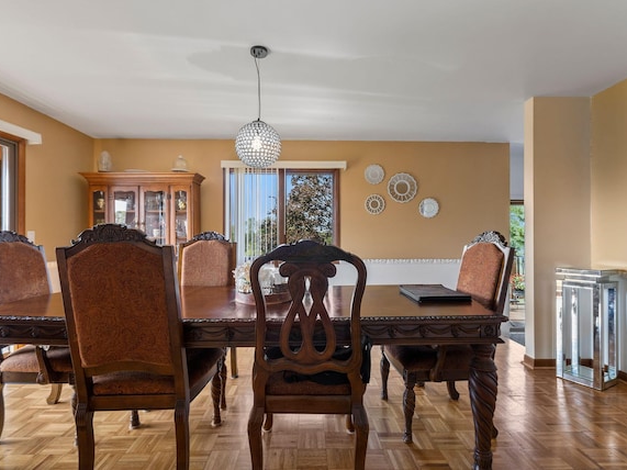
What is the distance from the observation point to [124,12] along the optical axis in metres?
1.81

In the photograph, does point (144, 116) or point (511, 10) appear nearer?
point (511, 10)

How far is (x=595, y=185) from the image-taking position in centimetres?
294

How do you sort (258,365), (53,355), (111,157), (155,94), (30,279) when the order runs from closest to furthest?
1. (258,365)
2. (53,355)
3. (30,279)
4. (155,94)
5. (111,157)

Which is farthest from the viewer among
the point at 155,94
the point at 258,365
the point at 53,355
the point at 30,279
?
the point at 155,94

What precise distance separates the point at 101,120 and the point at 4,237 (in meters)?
2.04

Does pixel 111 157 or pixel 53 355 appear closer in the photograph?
pixel 53 355

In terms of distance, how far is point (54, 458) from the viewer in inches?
66.8

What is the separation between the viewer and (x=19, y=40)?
2043mm

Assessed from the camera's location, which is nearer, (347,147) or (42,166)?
(42,166)

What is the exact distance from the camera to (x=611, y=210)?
9.24ft

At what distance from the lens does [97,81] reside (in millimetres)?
2603

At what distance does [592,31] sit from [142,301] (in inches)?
108

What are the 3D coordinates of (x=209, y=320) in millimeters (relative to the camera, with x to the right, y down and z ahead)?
(-419, 341, 1388)

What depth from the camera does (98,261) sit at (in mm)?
1241

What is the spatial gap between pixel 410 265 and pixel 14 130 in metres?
4.12

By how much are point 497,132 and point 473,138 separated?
1.02 feet

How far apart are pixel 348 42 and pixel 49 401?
2959 mm

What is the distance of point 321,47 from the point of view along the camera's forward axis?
2163 mm

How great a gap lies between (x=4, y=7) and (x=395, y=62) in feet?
7.27

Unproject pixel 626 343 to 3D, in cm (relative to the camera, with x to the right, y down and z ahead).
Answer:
(233, 80, 262)

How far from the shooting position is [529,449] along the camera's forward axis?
5.83 feet

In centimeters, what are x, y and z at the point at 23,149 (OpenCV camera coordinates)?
(-262, -77, 311)
